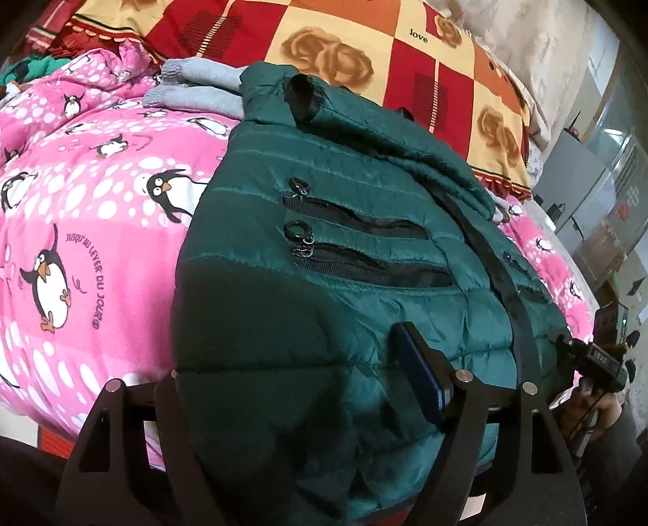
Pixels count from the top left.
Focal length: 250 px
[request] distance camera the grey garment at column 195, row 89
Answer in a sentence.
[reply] Looking through the camera, the grey garment at column 195, row 89 is about 280 mm away.
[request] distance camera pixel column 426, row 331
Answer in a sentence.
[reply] Looking through the camera, pixel column 426, row 331 is about 113 mm away.
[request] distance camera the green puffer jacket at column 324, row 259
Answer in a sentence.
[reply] Looking through the camera, the green puffer jacket at column 324, row 259 is about 118 mm away.
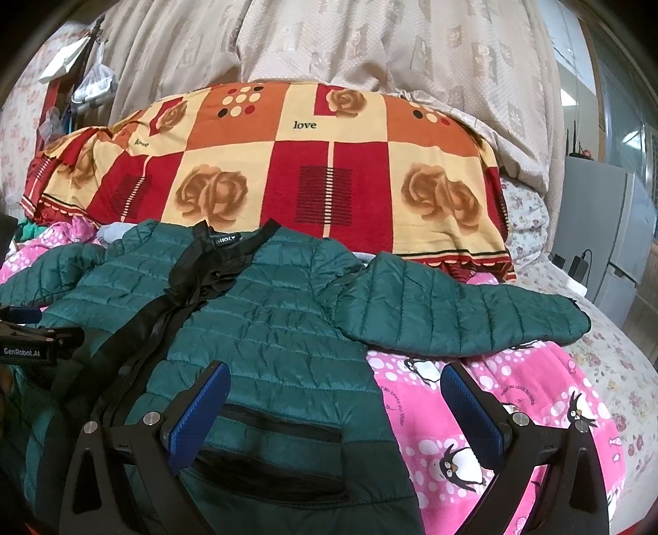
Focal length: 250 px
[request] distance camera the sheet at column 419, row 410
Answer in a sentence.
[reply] Looking through the camera, the sheet at column 419, row 410 is about 220 mm away.
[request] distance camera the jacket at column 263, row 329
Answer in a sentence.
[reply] Looking through the camera, the jacket at column 263, row 329 is about 263 mm away.
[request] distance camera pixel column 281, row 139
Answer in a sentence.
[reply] Looking through the camera, pixel column 281, row 139 is about 514 mm away.
